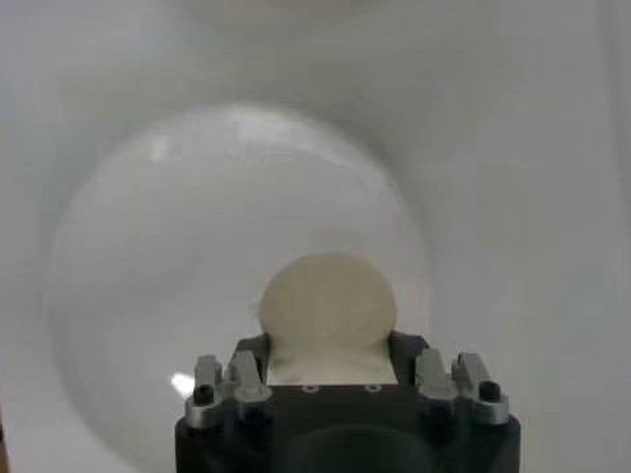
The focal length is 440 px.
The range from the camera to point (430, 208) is 15.6 inches.
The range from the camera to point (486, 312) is 15.8 inches.
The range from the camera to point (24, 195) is 14.0 inches.
